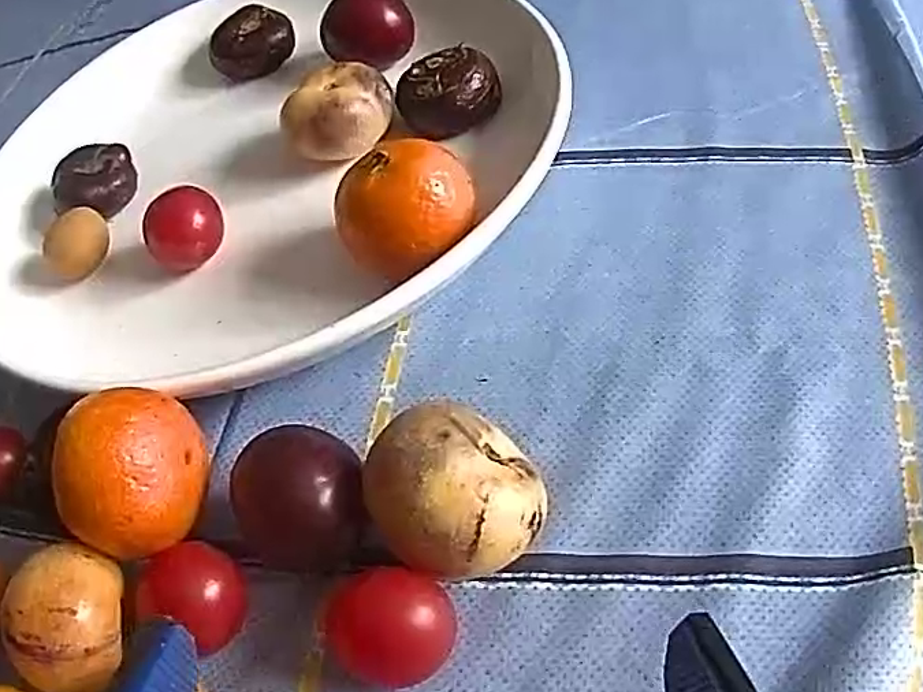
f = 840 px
Pushing the white oval plate @ (281, 298) from its left side in the image, would it travel toward the edge or the middle of the photo?
Answer: The middle.
Of the two upright gridlines in a rule-of-thirds overlay, which one, left or right, is more distant from the white oval plate @ (281, 298)?
Answer: Right.
